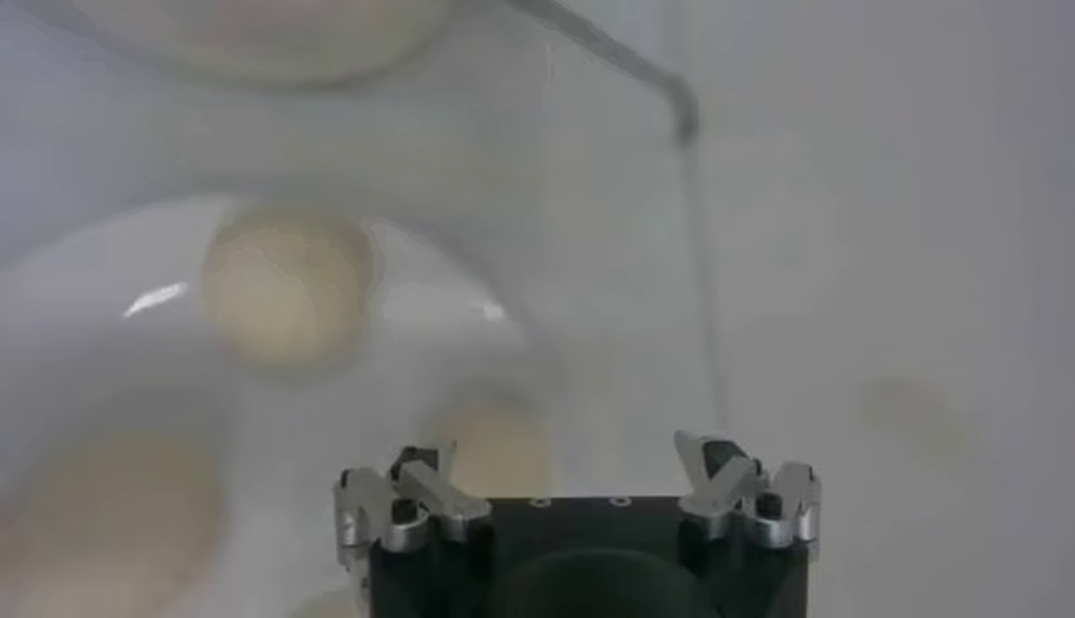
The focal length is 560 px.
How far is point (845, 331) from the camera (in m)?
0.371
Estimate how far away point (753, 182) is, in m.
0.426
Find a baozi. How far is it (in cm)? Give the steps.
Pixel: (288, 291)
Edges: (286, 207), (286, 368)
Span in pixels = 368 - 207 = 161 px
True span: about 9.7 cm
Distance from the camera = focal length * true span / span in pixels = 560 * 9.7 / 161 = 33.7 cm
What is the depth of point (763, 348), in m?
0.419
